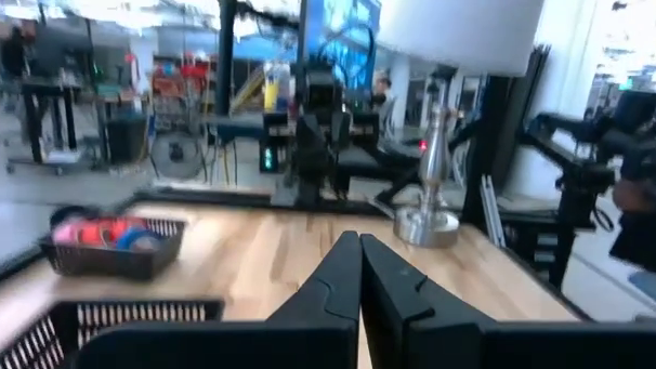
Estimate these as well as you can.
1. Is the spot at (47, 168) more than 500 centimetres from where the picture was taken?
No.
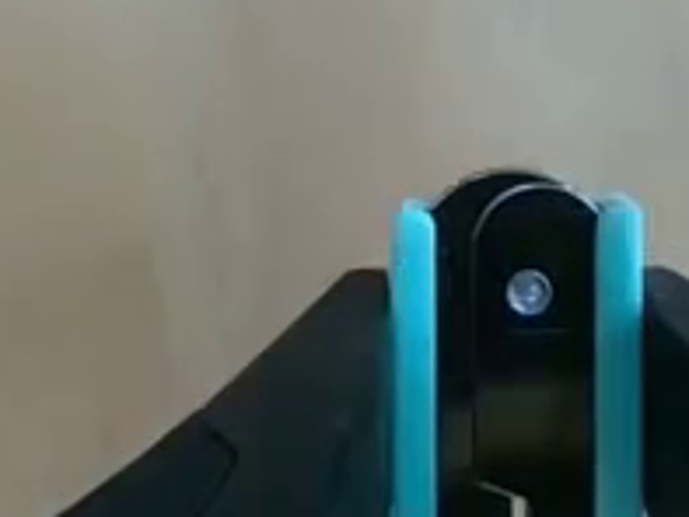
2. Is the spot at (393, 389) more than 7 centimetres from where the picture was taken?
Yes.
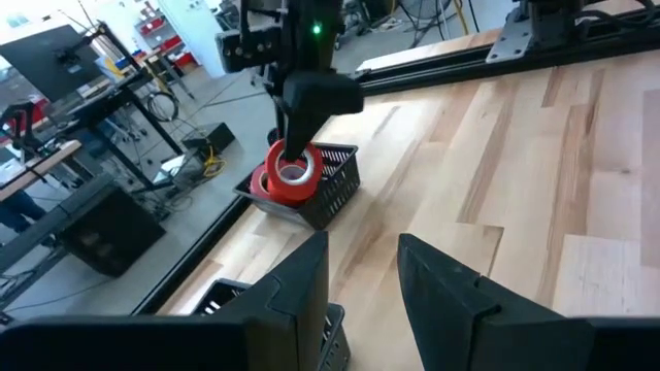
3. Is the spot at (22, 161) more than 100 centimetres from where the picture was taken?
Yes.
